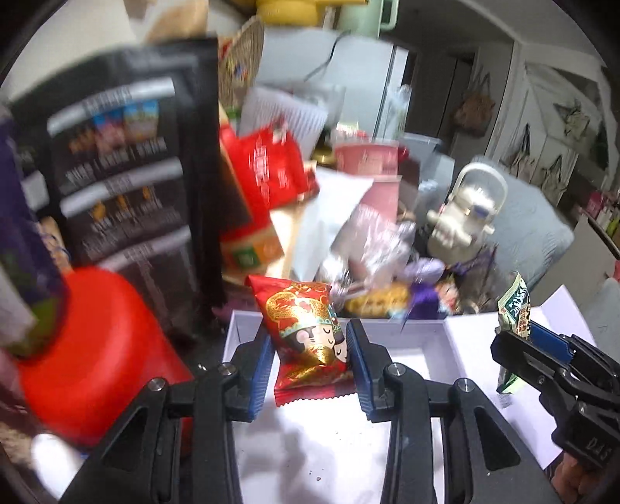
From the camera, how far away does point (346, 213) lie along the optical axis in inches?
9.32

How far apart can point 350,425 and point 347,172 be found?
0.273 meters

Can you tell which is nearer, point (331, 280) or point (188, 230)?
point (188, 230)

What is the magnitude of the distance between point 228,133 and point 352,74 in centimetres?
71.3

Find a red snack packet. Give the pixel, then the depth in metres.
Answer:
(306, 330), 0.096 metres

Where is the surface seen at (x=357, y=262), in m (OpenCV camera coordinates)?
(0.046, 0.000, 0.221)

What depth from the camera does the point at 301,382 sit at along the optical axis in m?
0.092

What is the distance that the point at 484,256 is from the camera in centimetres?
25.0

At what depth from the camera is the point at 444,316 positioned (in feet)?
0.767

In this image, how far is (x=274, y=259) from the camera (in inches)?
8.01

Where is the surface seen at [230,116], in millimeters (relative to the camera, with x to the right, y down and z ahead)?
(-136, -253, 342)

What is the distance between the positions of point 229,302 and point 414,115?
3.623 meters

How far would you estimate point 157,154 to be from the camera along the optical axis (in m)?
0.112

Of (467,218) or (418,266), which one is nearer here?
(418,266)

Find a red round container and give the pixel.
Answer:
(93, 349)

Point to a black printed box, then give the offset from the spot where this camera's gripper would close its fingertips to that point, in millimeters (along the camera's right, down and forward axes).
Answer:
(124, 175), offset (-110, -87, -26)

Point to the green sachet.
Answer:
(514, 306)

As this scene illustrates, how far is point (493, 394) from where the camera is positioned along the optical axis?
0.153 meters

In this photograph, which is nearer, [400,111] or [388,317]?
[388,317]

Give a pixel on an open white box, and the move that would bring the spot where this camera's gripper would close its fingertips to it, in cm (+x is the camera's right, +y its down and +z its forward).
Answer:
(411, 337), offset (11.3, 4.8, 10.4)

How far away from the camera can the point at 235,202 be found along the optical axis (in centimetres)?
16.7

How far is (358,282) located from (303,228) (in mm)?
84
